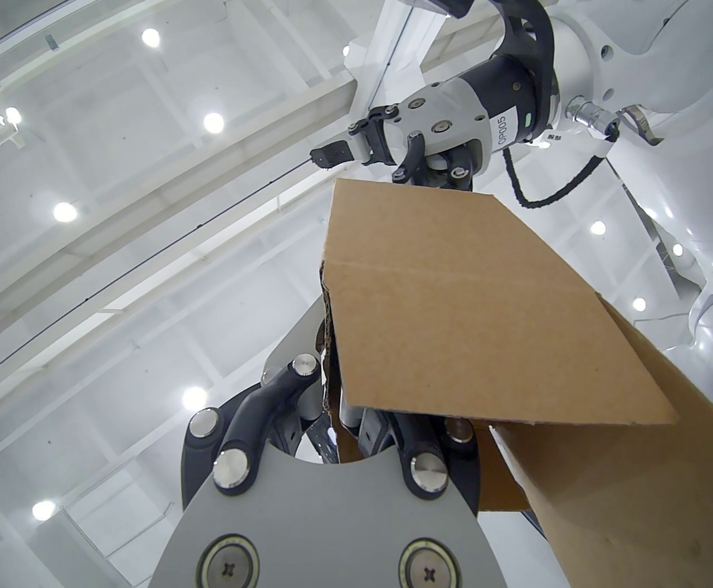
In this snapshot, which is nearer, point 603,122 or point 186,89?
point 603,122

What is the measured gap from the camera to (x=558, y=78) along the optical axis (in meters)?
0.13

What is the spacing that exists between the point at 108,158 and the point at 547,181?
5994mm

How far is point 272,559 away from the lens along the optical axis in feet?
0.14

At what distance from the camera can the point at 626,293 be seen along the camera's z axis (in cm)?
368.5

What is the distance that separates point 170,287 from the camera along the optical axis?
134.62 inches

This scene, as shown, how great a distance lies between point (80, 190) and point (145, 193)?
98.7 cm

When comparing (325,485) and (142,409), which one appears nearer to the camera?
(325,485)

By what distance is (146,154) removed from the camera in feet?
10.47

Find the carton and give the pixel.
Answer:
(457, 311)

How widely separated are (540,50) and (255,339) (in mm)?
3918

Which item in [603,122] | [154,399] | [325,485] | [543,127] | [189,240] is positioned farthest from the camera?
[154,399]

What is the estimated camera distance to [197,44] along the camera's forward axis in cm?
328.6

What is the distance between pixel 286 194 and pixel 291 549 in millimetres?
3579

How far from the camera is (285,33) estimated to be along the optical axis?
11.032ft

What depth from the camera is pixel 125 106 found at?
10.361ft

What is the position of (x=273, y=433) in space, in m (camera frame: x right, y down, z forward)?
(-0.019, 0.040, 0.073)

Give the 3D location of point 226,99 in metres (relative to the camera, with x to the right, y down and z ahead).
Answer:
(-1.515, -2.447, 3.345)
